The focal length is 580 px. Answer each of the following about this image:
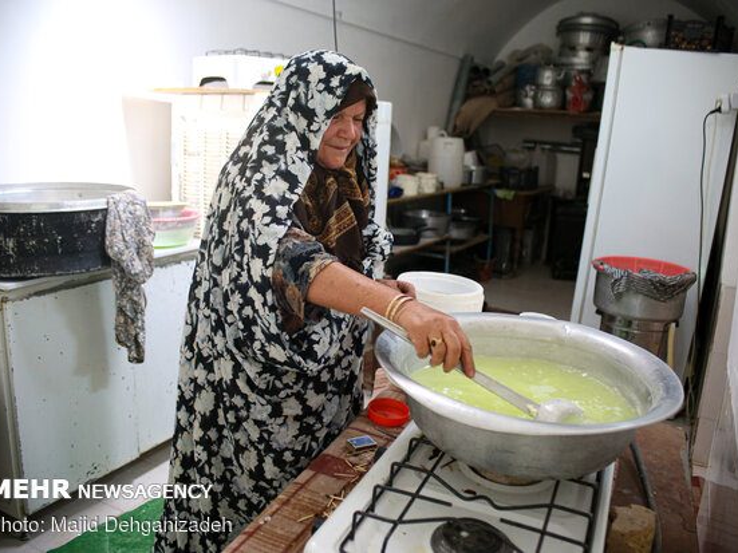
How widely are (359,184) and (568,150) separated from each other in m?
6.65

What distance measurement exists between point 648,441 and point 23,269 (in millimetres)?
2110

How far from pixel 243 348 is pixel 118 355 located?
1.47 meters

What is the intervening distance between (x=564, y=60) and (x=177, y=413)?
20.7ft

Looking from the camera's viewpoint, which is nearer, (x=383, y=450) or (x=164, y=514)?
(x=383, y=450)

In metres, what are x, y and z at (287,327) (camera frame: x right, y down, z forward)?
(-0.17, 0.10, 1.19)

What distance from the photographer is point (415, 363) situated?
1197 mm

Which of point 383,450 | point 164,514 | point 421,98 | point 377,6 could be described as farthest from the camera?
point 421,98

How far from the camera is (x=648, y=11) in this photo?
682 centimetres

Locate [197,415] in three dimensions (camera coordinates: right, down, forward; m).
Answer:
(-0.44, 0.36, 1.50)

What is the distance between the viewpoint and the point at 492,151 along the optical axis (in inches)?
301

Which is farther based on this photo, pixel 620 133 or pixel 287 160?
pixel 620 133

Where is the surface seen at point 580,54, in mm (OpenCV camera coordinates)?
(2354, -2472, 6408)

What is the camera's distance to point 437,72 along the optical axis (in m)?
6.23

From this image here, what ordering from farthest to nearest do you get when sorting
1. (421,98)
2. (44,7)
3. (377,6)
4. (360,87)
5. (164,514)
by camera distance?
(421,98) → (377,6) → (44,7) → (164,514) → (360,87)

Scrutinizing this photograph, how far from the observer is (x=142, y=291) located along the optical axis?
2.42 m

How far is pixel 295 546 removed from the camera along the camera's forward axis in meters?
0.94

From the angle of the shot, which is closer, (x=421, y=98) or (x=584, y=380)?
(x=584, y=380)

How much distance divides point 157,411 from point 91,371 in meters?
0.45

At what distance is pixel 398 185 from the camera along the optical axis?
4.92 meters

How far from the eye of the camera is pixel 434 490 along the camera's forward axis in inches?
37.1

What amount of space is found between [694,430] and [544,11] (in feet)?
19.1

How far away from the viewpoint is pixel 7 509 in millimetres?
2302
